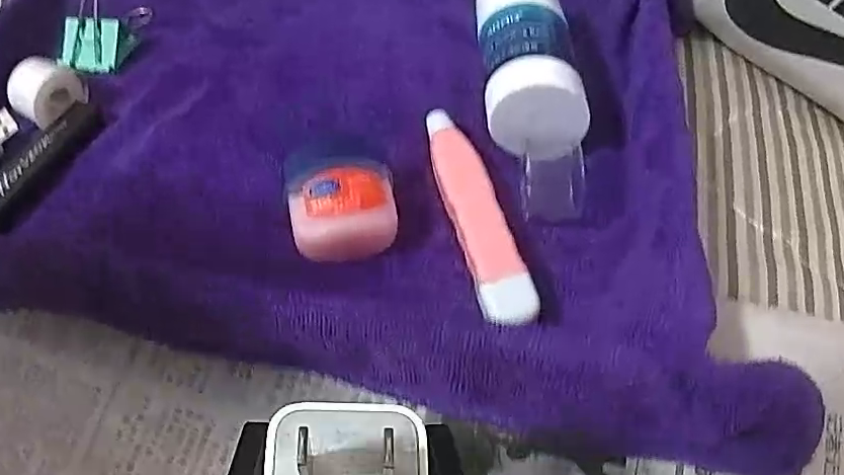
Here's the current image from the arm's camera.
### Between the white-capped blue bottle @ (527, 67) and the small pink jar @ (342, 206), which has the larger pixel column number, counting from the image's left edge: the small pink jar @ (342, 206) or the white-capped blue bottle @ (527, 67)?
The white-capped blue bottle.

### If the aim is to nudge the white-capped blue bottle @ (527, 67) so it ends up nearer the small pink jar @ (342, 206), should the gripper contact the white-capped blue bottle @ (527, 67) on its left or right side from the camera's perspective?
Right.

